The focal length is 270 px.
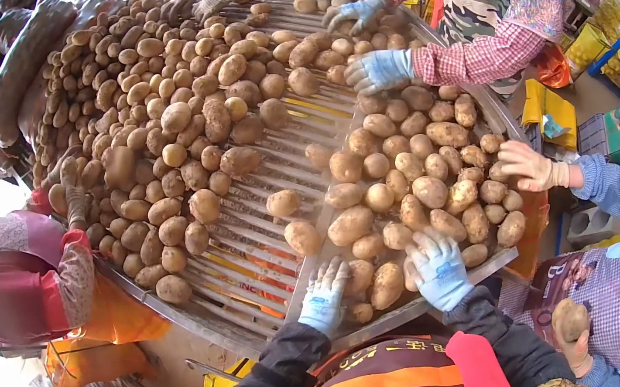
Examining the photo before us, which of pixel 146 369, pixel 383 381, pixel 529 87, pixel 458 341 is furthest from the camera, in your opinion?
pixel 146 369

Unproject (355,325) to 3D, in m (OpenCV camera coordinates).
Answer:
(0.080, 0.243, 0.446)

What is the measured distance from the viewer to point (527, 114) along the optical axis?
3.399 ft

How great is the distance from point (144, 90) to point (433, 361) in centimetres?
84.6

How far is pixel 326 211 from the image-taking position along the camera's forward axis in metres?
0.54

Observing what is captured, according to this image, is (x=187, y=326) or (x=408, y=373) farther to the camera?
(x=187, y=326)

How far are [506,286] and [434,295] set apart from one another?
66.0cm

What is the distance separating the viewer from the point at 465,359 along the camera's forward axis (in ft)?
0.70

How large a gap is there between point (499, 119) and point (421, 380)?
609 mm

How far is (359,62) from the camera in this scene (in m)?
0.51

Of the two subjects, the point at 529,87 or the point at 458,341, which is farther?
the point at 529,87

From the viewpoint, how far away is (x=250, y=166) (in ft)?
1.79

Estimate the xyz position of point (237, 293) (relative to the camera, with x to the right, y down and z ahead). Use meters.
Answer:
(-0.156, 0.208, 0.522)

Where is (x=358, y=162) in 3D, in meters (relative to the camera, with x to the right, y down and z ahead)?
(0.095, -0.061, 0.520)

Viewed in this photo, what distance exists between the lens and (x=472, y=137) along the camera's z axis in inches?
21.96

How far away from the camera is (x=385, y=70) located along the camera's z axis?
0.49 m

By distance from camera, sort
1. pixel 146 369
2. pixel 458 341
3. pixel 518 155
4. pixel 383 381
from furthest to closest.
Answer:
1. pixel 146 369
2. pixel 518 155
3. pixel 458 341
4. pixel 383 381

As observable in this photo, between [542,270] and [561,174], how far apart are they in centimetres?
35.2

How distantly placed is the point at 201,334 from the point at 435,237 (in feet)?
1.58

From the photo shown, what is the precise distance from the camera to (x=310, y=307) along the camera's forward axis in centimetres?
44.4

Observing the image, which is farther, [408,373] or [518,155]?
[518,155]

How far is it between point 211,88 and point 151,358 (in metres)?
1.64

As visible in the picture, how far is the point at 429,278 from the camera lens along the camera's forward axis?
36.5cm
